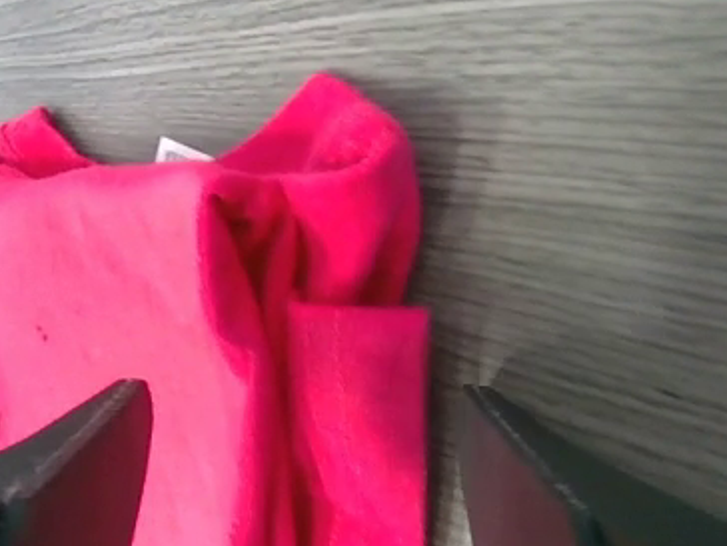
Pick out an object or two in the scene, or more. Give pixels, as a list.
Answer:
- small white label [182, 149]

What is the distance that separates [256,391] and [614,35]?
8.8cm

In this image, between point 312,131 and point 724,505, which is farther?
point 312,131

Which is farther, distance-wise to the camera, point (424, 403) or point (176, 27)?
point (176, 27)

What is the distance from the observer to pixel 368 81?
158 mm

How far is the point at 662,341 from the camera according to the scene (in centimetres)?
12.5

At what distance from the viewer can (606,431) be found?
13.4 cm

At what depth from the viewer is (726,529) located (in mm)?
82

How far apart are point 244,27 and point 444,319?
8.3cm

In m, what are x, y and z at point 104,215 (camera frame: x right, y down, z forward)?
(-0.060, -0.013, 0.179)

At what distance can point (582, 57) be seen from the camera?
0.417 ft

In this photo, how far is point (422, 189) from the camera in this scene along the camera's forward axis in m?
0.153

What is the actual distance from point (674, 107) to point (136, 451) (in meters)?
0.105

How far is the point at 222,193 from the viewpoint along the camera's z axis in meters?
0.146

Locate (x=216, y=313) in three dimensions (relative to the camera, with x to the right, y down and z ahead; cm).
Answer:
(-2.8, 0.8, 14.7)

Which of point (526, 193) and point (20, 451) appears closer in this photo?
point (20, 451)

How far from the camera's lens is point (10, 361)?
0.236 meters

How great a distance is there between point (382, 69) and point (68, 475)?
0.097 meters
